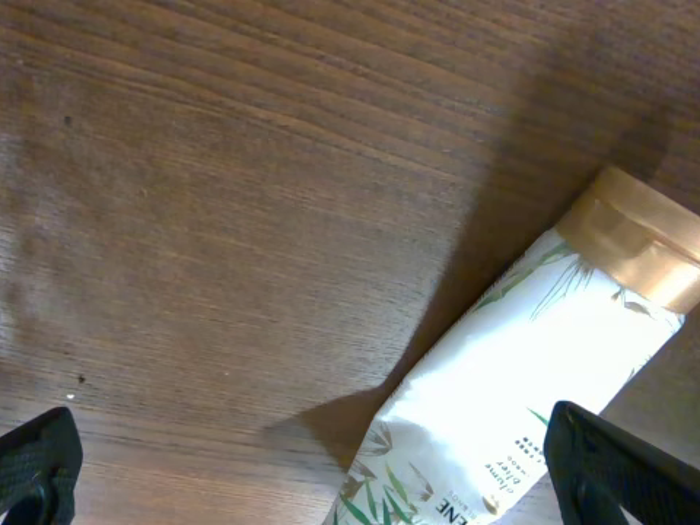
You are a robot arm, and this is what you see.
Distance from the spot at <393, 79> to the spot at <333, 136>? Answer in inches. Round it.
Somewhere around 1 inch.
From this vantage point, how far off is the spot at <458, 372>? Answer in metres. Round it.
Close to 0.19 metres.
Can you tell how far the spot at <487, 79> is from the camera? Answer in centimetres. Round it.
Estimated at 16 centimetres.
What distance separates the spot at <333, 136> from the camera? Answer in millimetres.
The camera is 163 millimetres from the spot at <333, 136>.
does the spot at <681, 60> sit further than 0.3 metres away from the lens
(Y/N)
N.
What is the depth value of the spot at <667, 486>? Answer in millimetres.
It's about 69 millimetres away.
